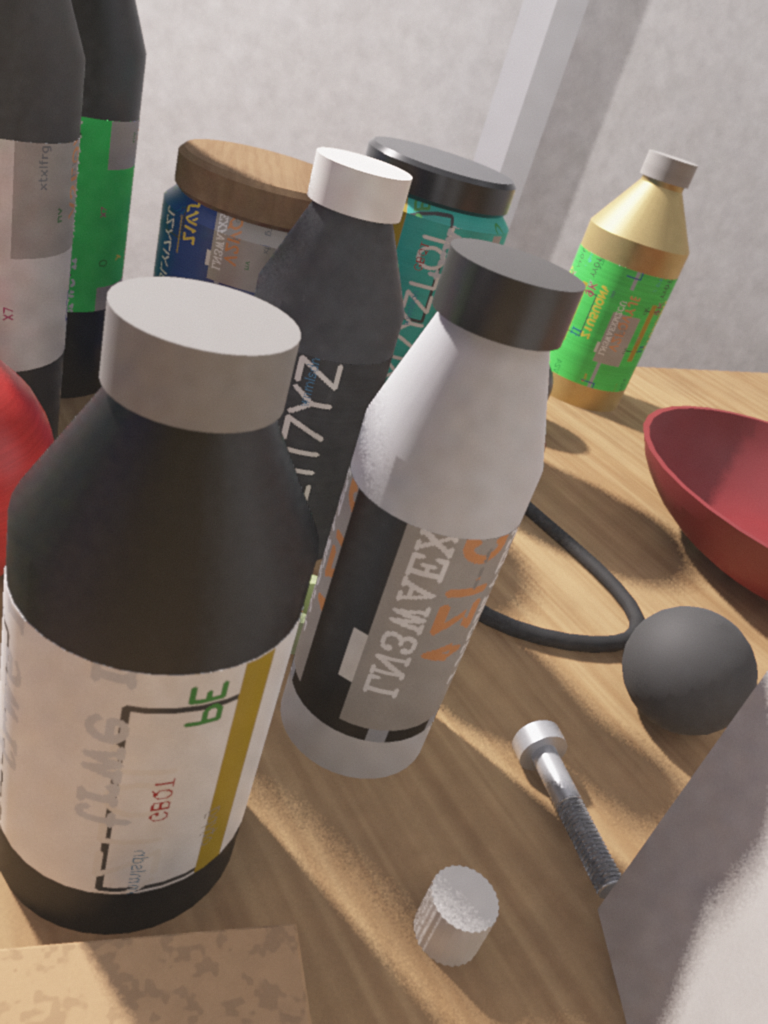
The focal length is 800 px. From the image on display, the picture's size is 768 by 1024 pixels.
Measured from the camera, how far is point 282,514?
0.443ft

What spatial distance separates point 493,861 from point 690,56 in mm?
3571

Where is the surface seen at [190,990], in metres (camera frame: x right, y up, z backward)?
(-0.035, -0.085, -0.143)

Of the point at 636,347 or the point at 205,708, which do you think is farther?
the point at 636,347

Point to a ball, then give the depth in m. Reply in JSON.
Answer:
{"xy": [689, 670], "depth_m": 0.250}

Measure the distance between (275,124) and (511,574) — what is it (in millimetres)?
2843

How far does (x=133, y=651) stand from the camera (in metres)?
0.127

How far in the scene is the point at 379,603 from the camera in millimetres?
190

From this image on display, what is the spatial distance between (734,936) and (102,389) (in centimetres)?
15.4

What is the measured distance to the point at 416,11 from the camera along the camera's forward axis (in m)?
2.705

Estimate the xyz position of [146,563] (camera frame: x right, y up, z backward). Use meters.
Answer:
(-0.036, -0.008, -0.122)

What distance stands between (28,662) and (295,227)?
0.541 ft

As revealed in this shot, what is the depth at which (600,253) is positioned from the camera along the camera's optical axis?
1.587ft

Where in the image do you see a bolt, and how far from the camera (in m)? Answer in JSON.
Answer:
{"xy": [545, 758], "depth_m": 0.232}

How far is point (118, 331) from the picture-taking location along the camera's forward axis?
0.117 meters

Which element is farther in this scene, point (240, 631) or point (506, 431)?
point (506, 431)

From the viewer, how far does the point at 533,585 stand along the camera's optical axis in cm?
32.8

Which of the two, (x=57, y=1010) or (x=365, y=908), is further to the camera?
(x=365, y=908)

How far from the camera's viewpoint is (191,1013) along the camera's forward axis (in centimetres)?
14.0
